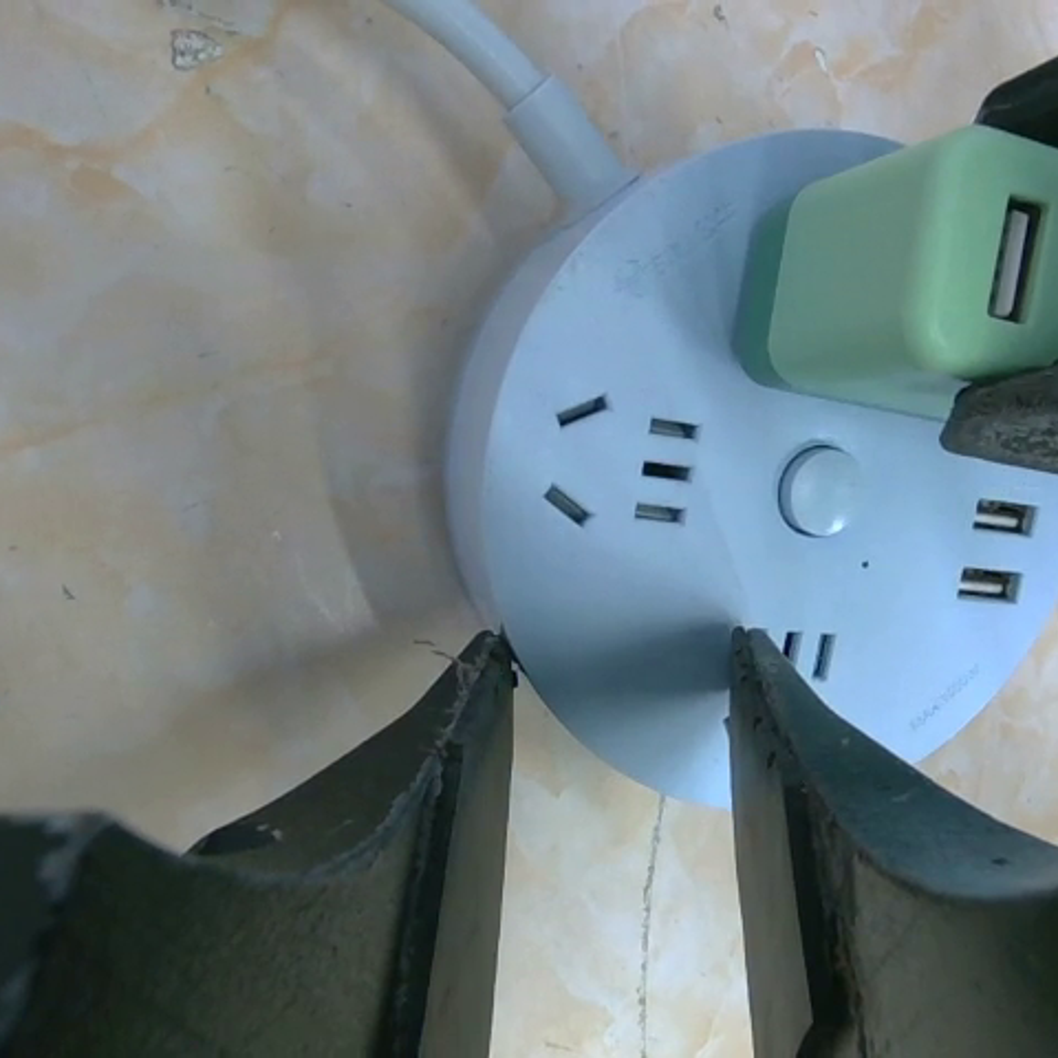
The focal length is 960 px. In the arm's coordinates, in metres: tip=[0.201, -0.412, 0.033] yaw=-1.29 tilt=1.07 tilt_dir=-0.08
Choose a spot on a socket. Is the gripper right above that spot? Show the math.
Socket: pixel (662, 574)
Going straight down, the gripper lands at: (619, 652)
Gap right in the picture ≈ 0.001 m
Gap up in the picture ≈ 0.012 m
Picture right, in the arm's axes = (cos(yaw), sin(yaw)) = (cos(-1.29), sin(-1.29)) = (0.277, -0.961)
Picture up, in the arm's axes = (-sin(yaw), cos(yaw)) = (0.961, 0.277)
Move = gap right × picture right + gap up × picture up = 0.001 × (0.277, -0.961) + 0.012 × (0.961, 0.277) = (0.012, 0.002) m
Target = tip + move = (0.201, -0.412) + (0.012, 0.002) = (0.213, -0.410) m
Length of the move = √(0.012² + 0.002²) = 0.012 m
Lined up (within 0.02 m)? 0.012 < 0.02, so yes
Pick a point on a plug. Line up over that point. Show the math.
Plug: pixel (904, 274)
Going straight down, the gripper lands at: (619, 652)
Gap right in the picture ≈ -0.005 m, after correcting for the viewing angle (in raw pixels, the point is right of the landing spot)
Gap up in the picture ≈ 0.041 m
Picture right, in the arm's axes = (cos(yaw), sin(yaw)) = (cos(-1.29), sin(-1.29)) = (0.277, -0.961)
Picture up, in the arm's axes = (-sin(yaw), cos(yaw)) = (0.961, 0.277)
Move = gap right × picture right + gap up × picture up = -0.005 × (0.277, -0.961) + 0.041 × (0.961, 0.277) = (0.038, 0.016) m
Target = tip + move = (0.201, -0.412) + (0.038, 0.016) = (0.239, -0.396) m
Length of the move = √(0.038² + 0.016²) = 0.041 m
Lined up already (within 0.02 m)? 0.041 ≥ 0.02, so no
